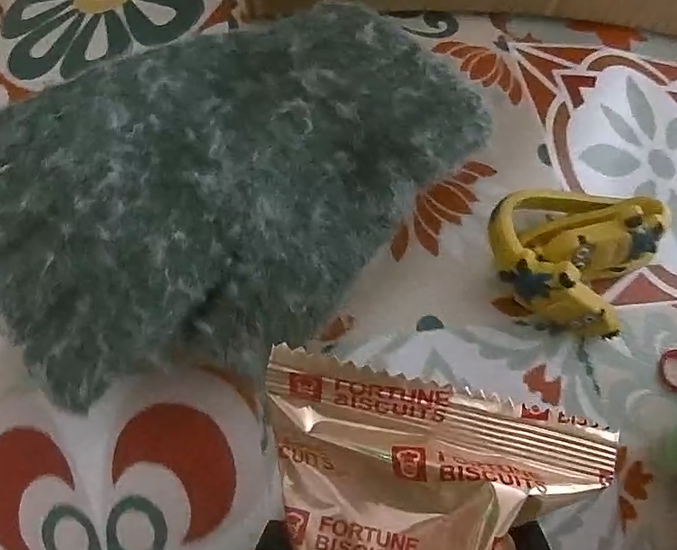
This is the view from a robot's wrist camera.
Q1. Please report the distance between the lens and the surface at [612, 214]. Measure in metres. No need to be exact.
A1. 0.13 meters.

Q2. From where the camera is, is the surface at [663, 105] the more distant one compared to the surface at [617, 226]?
A2. Yes

Q3. Check whether the distance from the camera to the surface at [498, 22] is below 0.4 meters.
A3. Yes

Q4. How far from the camera would you say the surface at [534, 534] is in metres? No need to be exact.
A4. It's 0.09 meters away.

Q5. Find the distance between the surface at [213, 6] and the camera. Measure in metres. No need to be exact.
A5. It's 0.18 meters away.

Q6. How far is the surface at [154, 405] to the surface at [612, 214] in metres? No need to be exact.
A6. Close to 0.13 meters.

Q7. Tell me how far into the scene the surface at [154, 405] sits, measured from the camera. Measure in metres. No need to be exact.
A7. It's about 0.13 meters away.

